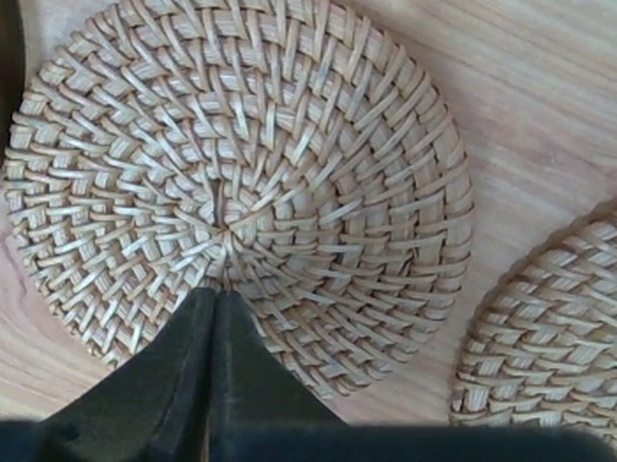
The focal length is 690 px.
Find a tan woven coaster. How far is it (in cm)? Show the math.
Pixel: (228, 133)
Edge pixels: (11, 147), (469, 209)
Apparent size = √((469 - 11)² + (209 - 147)²) = 462 px
Physical size ≈ 9.5 cm
Distance = focal length × physical size / apparent size = 690 × 9.5 / 462 = 14.2 cm
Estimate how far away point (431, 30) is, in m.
0.125
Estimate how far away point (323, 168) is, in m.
0.133
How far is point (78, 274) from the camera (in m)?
0.154
